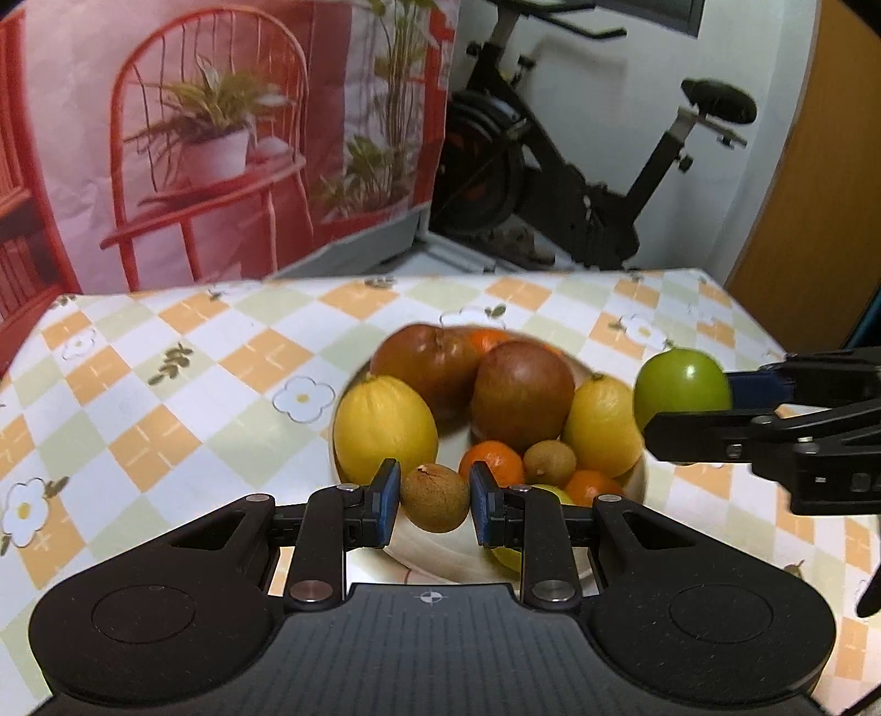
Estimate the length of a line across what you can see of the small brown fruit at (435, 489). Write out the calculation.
Physical span ≈ 2.6 cm
Edges: (435, 463), (435, 533)
Apparent span = 533 - 463 = 70 px
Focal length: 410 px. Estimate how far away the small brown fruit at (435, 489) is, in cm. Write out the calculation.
Distance from the camera = focal length × physical span / apparent span = 410 × 2.6 / 70 = 15.2 cm
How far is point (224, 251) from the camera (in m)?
0.733
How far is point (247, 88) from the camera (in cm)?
55.9
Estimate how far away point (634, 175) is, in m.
1.154
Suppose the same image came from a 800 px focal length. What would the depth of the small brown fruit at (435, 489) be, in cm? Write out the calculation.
Distance from the camera = focal length × physical span / apparent span = 800 × 2.6 / 70 = 29.7 cm
